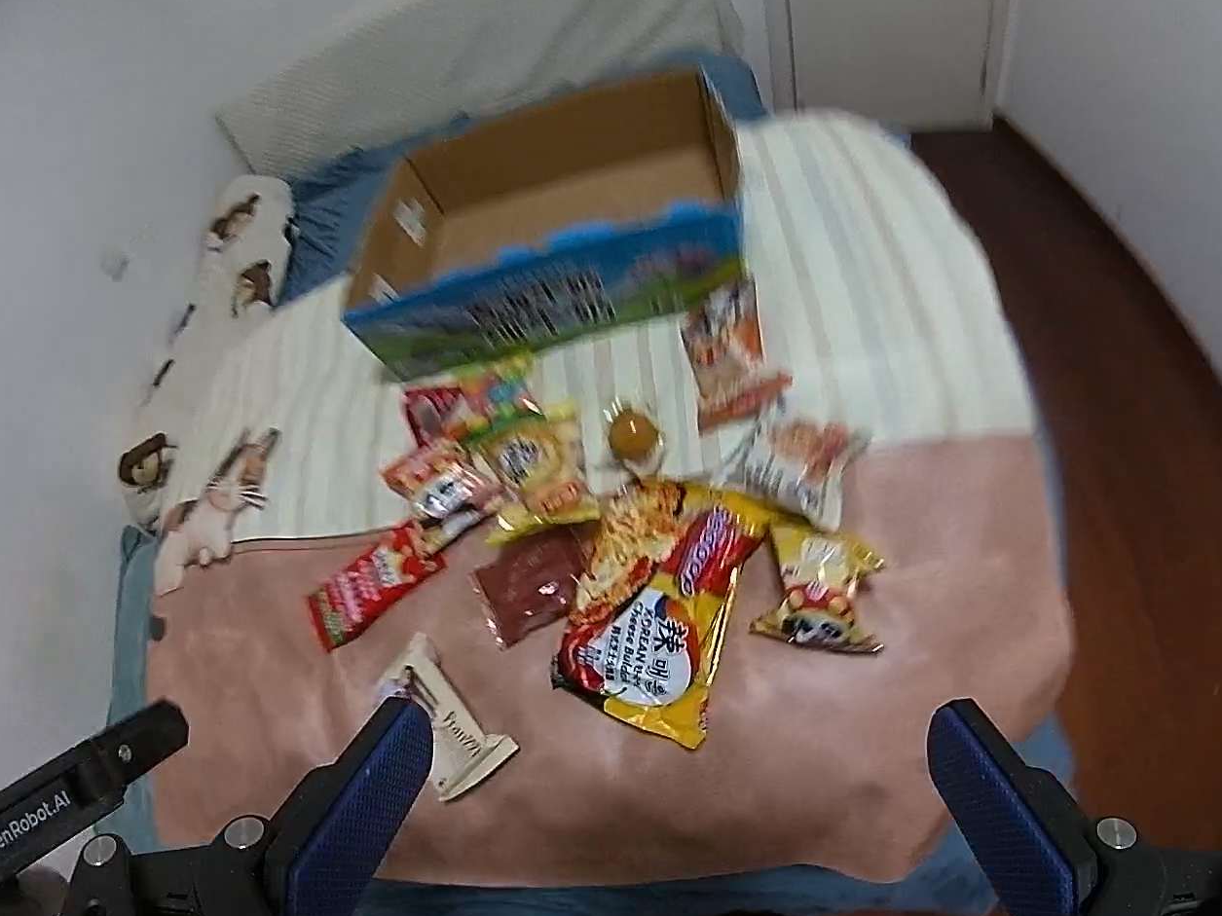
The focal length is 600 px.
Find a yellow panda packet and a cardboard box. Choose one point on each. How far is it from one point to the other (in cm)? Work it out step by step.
Yellow panda packet: at (820, 586), depth: about 37.3 cm
Cardboard box: at (557, 221), depth: about 56.9 cm
Offset across the image: about 42.7 cm
Depth offset = 56.9 - 37.3 = 19.6 cm
Total distance = sqrt(offset across the image^2 + depth offset^2) = sqrt(42.7^2 + 19.6^2) = 47.0 cm
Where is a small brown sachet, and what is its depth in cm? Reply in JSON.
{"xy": [533, 581], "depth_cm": 44.4}
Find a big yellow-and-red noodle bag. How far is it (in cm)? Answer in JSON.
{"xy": [659, 610], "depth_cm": 39.8}
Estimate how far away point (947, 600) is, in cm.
39.3
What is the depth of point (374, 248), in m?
0.47
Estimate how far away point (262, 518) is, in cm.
49.3
